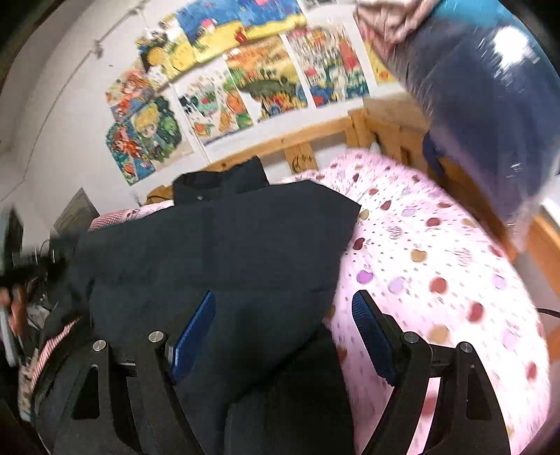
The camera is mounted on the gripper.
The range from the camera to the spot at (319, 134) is 838 mm.
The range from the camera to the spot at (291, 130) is 889 mm.
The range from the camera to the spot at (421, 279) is 164 mm.
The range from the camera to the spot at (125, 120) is 828 mm.
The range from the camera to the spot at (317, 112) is 826 mm.
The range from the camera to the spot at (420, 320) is 138 mm.
